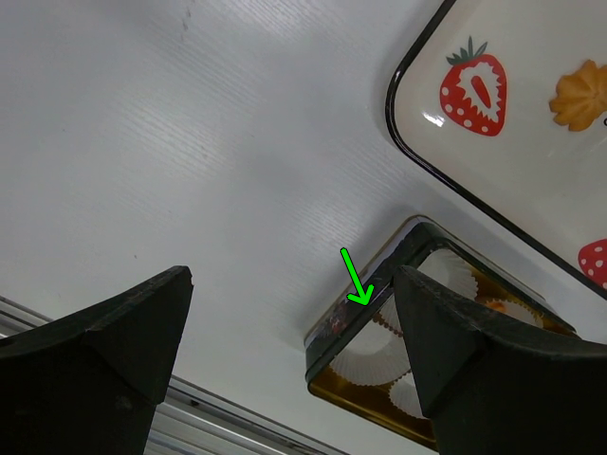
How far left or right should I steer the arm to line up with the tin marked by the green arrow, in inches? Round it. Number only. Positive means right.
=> 2
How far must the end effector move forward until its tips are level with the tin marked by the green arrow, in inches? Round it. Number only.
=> 2
